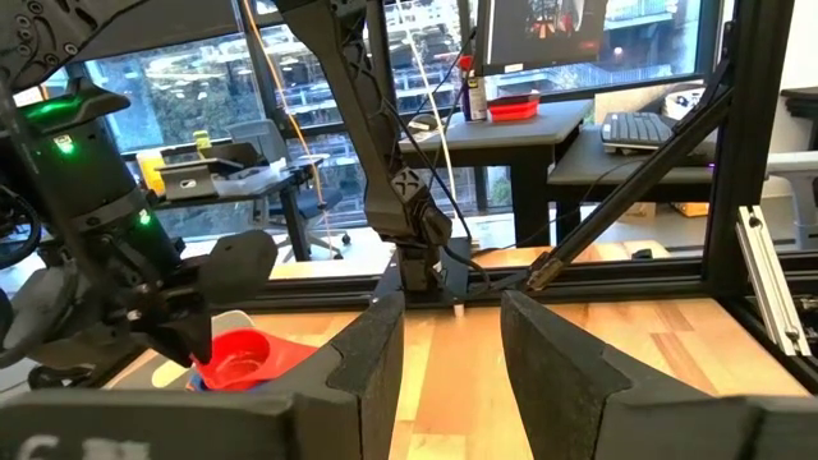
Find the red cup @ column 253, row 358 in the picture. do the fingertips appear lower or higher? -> Higher
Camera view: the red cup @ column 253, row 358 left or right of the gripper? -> Left
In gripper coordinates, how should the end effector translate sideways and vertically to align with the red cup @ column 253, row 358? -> Left: 15.9 centimeters / down: 18.4 centimeters
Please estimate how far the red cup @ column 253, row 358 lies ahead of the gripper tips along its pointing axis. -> About 22.4 centimeters
